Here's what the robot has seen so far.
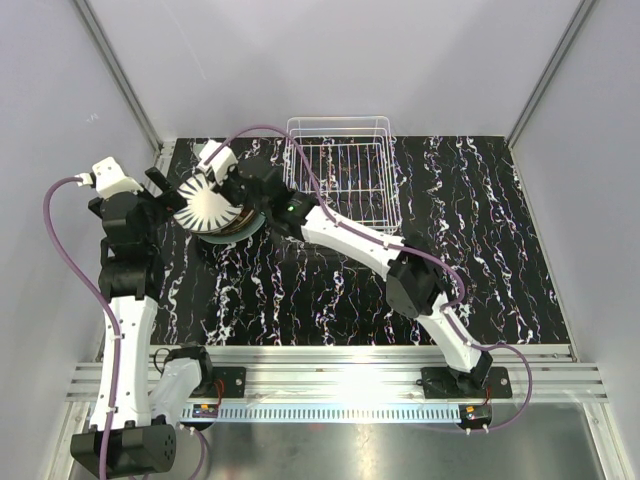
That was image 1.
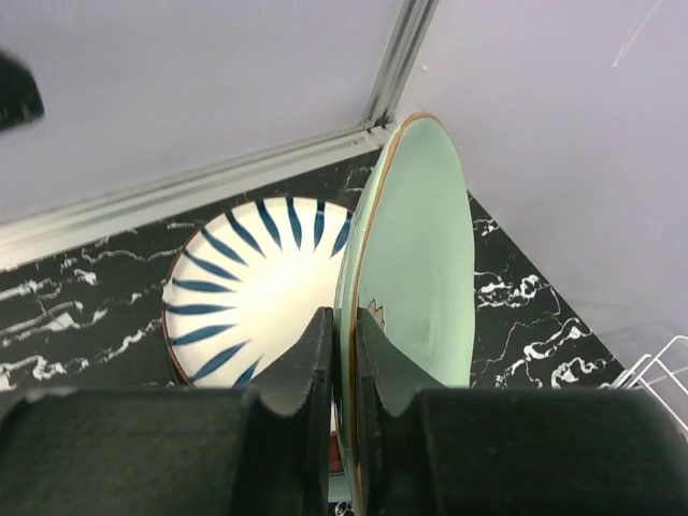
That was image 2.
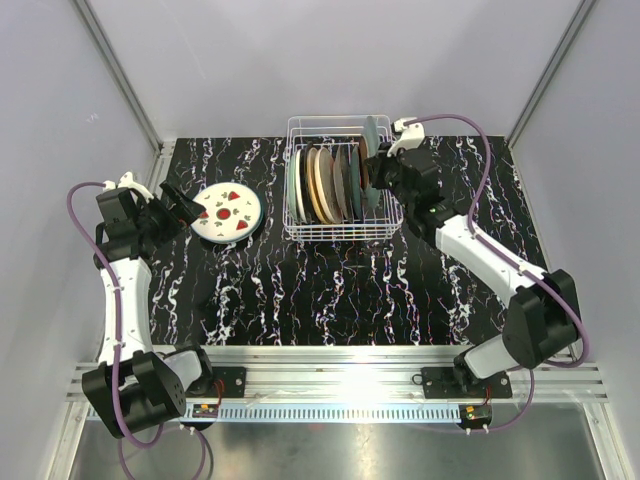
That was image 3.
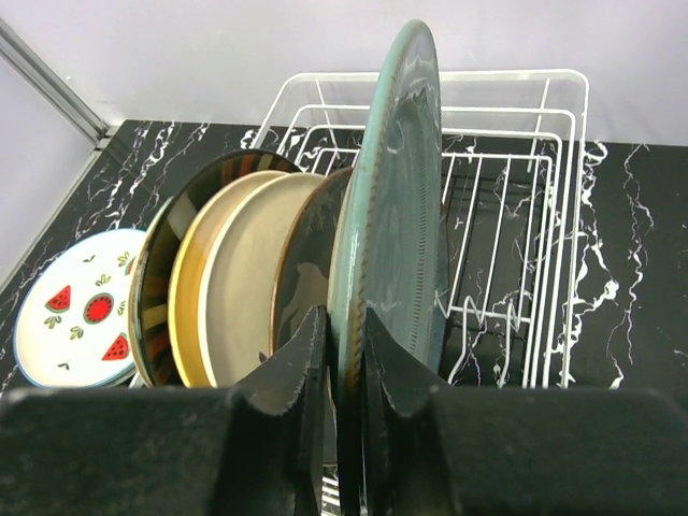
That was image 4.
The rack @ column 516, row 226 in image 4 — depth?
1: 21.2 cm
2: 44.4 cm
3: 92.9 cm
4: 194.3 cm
2

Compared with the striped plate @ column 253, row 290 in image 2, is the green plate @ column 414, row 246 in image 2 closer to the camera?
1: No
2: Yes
2

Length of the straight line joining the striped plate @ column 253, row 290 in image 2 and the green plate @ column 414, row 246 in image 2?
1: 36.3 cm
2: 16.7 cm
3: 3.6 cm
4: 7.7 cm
2

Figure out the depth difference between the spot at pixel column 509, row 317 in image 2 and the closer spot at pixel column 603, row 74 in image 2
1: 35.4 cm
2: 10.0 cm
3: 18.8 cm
2

